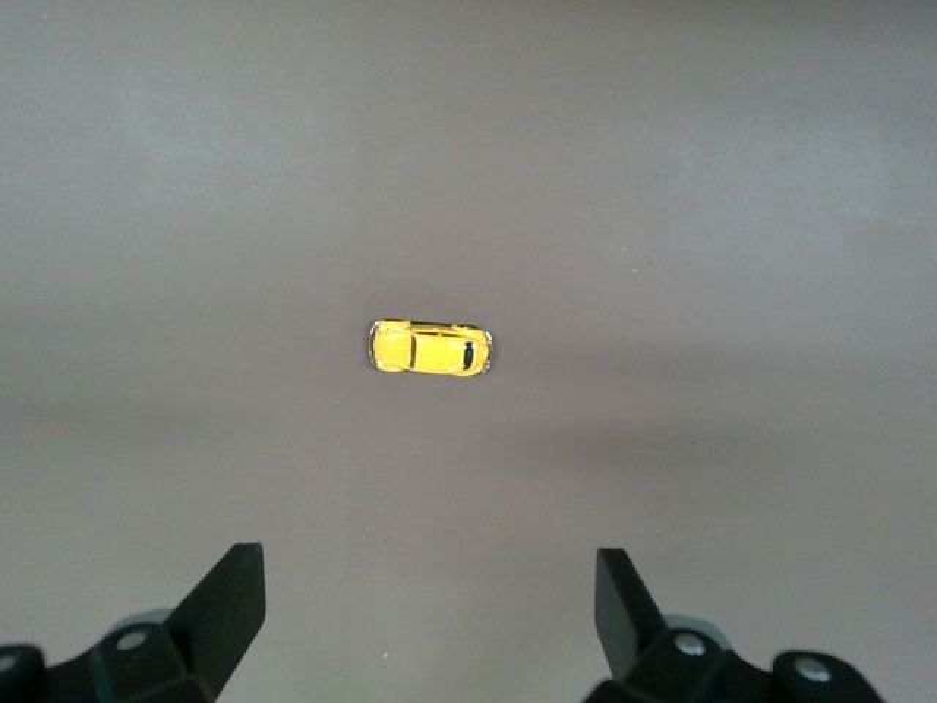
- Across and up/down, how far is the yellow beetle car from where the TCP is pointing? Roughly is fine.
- Left: 48 millimetres, up: 28 millimetres.
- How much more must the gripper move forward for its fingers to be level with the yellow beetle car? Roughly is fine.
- 345 millimetres.
